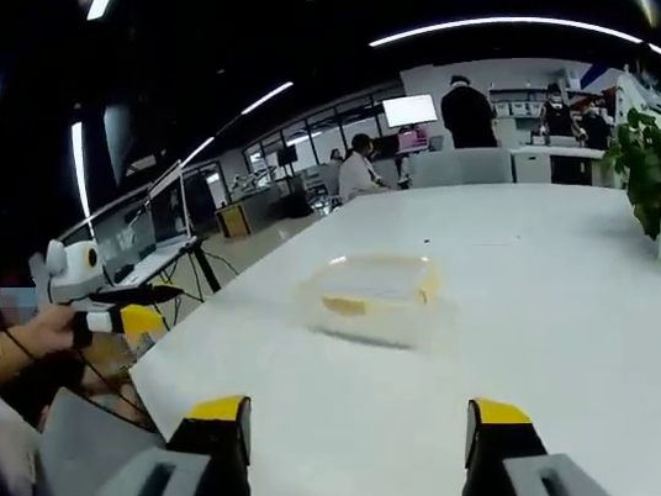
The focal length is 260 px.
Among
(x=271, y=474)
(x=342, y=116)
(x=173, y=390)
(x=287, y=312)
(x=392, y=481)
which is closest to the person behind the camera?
(x=392, y=481)

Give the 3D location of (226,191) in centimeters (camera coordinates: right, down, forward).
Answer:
(-236.4, -130.0, 546.9)

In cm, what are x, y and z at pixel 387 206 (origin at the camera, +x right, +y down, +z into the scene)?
(21.1, -15.6, 94.6)

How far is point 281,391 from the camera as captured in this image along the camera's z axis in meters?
0.277

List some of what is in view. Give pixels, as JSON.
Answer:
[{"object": "white table", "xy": [576, 354]}, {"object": "clear plastic food container", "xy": [373, 295]}]

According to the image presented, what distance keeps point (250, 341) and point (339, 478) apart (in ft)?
0.922

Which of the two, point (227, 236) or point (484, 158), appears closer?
point (484, 158)

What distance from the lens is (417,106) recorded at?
230.2 centimetres

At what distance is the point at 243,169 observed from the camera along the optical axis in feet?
18.318

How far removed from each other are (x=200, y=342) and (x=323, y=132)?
4.903m

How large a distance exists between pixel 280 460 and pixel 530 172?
273.5cm

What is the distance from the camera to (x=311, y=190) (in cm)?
458.2

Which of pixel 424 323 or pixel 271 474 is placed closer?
pixel 271 474

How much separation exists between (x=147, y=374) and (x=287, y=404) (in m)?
0.349

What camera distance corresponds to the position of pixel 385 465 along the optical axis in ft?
0.519

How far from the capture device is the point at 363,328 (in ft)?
1.140

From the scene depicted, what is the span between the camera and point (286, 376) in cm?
30.0

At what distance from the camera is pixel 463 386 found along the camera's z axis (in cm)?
20.8
